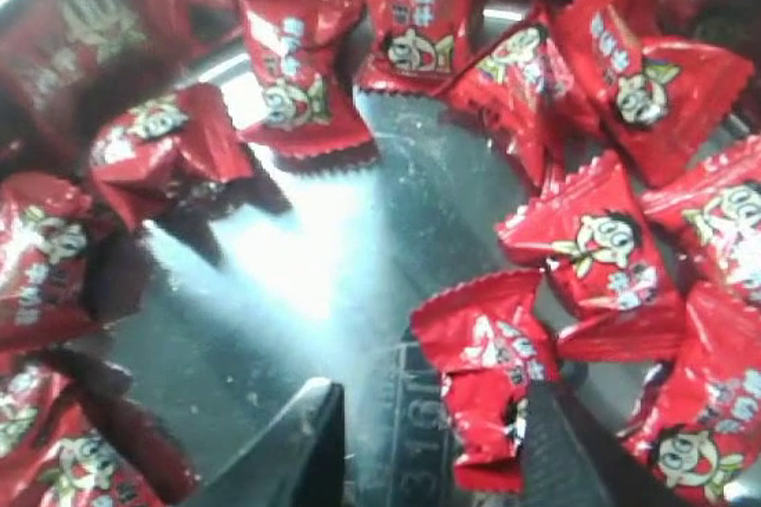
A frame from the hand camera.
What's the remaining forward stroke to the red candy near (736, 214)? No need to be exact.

2 cm.

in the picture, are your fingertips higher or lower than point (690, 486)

Higher.

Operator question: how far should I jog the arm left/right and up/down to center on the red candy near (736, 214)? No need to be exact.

6 cm right and 3 cm up.

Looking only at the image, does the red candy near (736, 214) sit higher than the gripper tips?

Yes.

